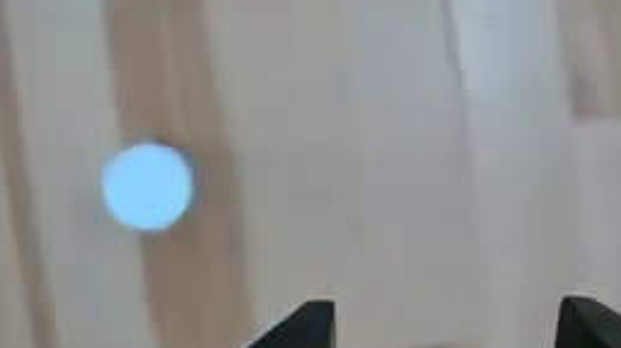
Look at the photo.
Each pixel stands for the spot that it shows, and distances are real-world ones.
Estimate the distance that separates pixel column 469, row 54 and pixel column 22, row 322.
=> About 7.8 in
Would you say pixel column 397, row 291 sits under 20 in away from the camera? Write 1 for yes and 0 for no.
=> 1
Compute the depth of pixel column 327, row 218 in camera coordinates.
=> About 12.1 in
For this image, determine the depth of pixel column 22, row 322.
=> About 11.8 in
